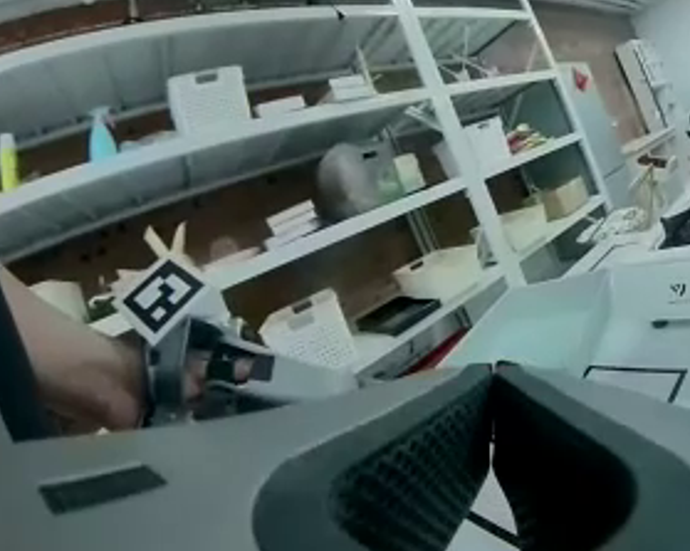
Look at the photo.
the spot at <226, 324> depth ... 0.33 metres
the spot at <399, 85> → the spot at <238, 179> length ... 1.09 metres
lens-to-spot at <238, 179> distance ... 1.78 metres
depth to the spot at <471, 100> ... 1.71 metres
far object the spot at <186, 107> vs the spot at <594, 347> ... The spot at <186, 107>
the spot at <389, 63> distance from viewpoint ... 1.97 metres
